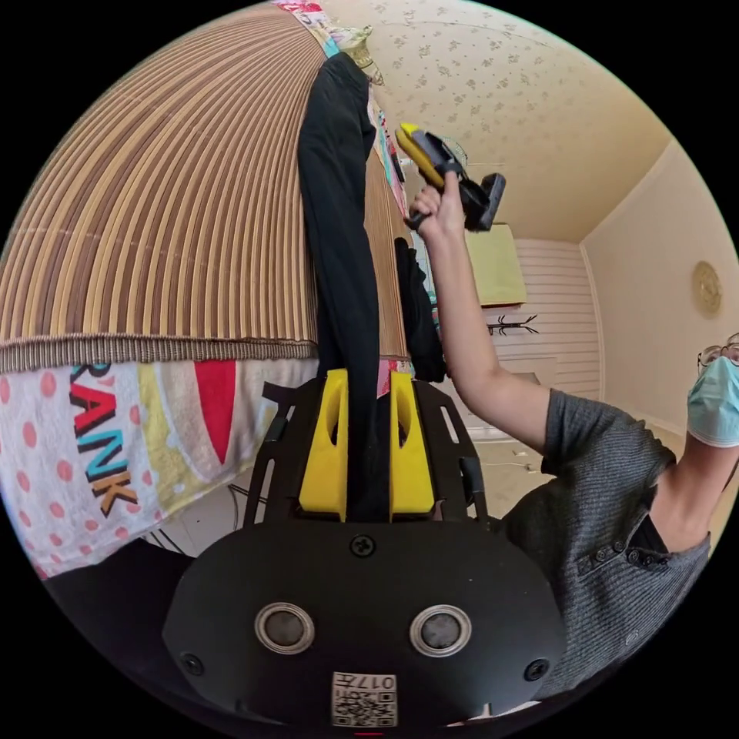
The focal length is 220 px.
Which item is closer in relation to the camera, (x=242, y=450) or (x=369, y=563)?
(x=369, y=563)

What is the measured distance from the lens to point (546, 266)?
2.00 metres

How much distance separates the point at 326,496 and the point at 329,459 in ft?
0.05

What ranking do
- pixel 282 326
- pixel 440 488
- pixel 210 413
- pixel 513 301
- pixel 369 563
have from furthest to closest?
1. pixel 513 301
2. pixel 282 326
3. pixel 210 413
4. pixel 440 488
5. pixel 369 563

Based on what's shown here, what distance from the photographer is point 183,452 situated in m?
0.09

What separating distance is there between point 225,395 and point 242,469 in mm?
72

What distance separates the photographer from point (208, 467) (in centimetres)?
10.3

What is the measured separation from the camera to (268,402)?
0.486ft

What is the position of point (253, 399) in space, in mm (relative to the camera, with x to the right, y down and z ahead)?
(-81, 14, 134)

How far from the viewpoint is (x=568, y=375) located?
2.09 meters

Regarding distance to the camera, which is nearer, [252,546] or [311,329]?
[252,546]

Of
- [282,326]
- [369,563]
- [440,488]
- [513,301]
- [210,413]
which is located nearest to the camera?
[369,563]

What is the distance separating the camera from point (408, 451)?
0.08m

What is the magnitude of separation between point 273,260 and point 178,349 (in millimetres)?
102

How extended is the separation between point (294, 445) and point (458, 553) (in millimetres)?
67

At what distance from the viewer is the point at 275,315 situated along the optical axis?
0.15 meters

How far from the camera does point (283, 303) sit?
0.516ft

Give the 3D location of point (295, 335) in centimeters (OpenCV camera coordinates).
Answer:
(-6.3, -3.5, 16.9)

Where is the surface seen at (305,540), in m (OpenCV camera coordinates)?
(-0.018, 0.043, 0.046)

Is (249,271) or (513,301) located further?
(513,301)

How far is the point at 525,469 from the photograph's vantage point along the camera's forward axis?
3.840 feet

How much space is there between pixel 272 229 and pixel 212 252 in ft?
0.22

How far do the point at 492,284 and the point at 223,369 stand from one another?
248.1 cm
